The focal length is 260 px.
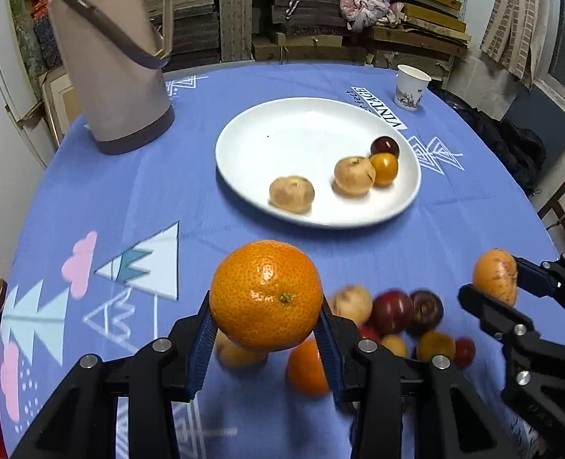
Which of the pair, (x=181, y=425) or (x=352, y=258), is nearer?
(x=181, y=425)

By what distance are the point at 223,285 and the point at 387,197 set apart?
25.2 cm

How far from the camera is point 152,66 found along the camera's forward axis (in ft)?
0.922

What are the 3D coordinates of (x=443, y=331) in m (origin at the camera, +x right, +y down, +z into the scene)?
(0.163, 0.100, 0.204)

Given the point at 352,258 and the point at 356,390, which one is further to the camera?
the point at 352,258

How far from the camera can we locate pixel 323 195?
0.289m

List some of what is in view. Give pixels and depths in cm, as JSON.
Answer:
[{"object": "round orange mandarin", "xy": [266, 295], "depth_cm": 8.7}, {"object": "white oval plate", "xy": [298, 124], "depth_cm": 37.3}]

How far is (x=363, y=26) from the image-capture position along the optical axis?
3.072ft

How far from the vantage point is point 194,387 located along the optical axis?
6.5 cm

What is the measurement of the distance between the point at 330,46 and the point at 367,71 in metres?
0.786

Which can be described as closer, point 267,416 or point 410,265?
point 267,416

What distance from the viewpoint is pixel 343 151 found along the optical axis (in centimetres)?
34.1

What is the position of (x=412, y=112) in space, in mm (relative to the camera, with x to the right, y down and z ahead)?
(277, -244, 446)

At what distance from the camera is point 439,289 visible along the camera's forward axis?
230 mm

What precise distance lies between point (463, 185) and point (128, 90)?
0.526 m

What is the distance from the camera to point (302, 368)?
16.0 centimetres

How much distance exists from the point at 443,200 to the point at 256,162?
26.1 centimetres

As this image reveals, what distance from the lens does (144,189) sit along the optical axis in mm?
299
